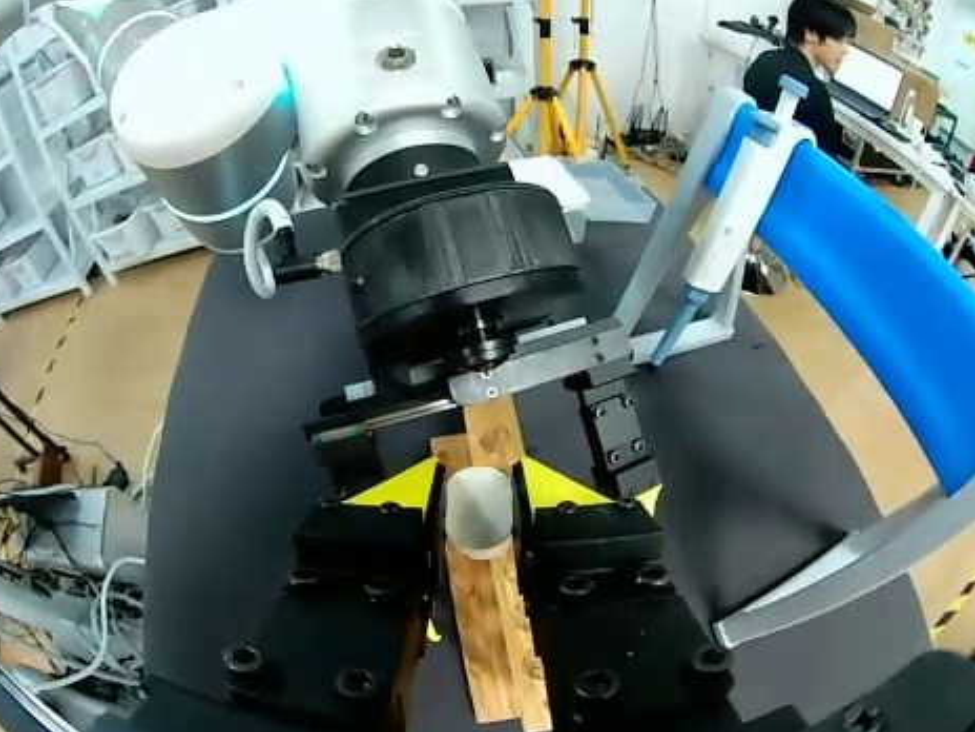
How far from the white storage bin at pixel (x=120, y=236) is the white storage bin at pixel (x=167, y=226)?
A straight line from the white storage bin at pixel (x=167, y=226) to the white storage bin at pixel (x=120, y=236) would be 26.1 cm long.

